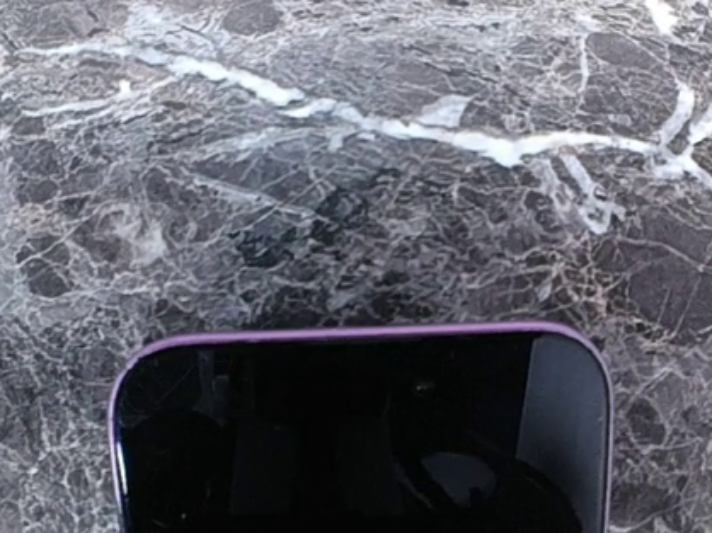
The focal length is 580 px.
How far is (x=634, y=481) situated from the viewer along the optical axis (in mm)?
108

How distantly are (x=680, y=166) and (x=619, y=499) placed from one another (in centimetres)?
8.1

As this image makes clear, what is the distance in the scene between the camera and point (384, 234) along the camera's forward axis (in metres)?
0.127

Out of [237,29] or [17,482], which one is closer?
[17,482]

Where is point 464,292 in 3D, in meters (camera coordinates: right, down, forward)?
(0.023, 0.005, 0.122)

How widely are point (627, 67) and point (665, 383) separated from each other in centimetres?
8.1

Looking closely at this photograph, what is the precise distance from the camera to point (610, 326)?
0.386 feet

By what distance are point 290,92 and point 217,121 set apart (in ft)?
0.063

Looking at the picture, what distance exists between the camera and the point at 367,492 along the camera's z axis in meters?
0.091

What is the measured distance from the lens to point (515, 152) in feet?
0.428

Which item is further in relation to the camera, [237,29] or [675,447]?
[237,29]

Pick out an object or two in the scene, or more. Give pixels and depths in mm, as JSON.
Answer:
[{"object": "black phone", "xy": [365, 515], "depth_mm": 91}]

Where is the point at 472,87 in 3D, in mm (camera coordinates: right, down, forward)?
(28, -44, 136)

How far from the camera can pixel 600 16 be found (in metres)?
0.141

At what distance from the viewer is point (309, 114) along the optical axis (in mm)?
136

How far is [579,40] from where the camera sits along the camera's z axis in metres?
0.139
